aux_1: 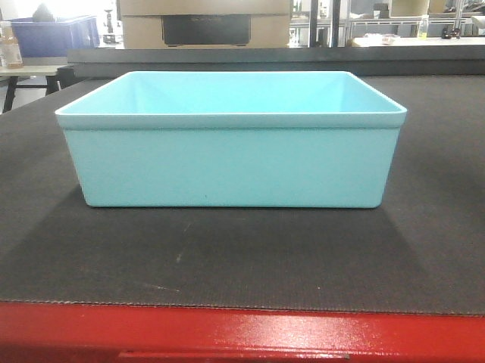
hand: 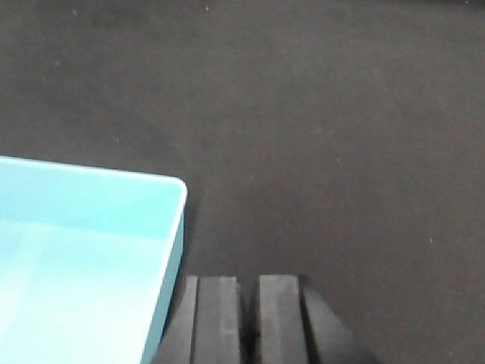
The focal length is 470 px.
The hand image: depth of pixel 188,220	49.5 centimetres
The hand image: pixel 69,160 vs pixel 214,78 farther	Pixel 214,78
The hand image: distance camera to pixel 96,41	67.5 centimetres
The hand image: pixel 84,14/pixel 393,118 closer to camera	Pixel 393,118
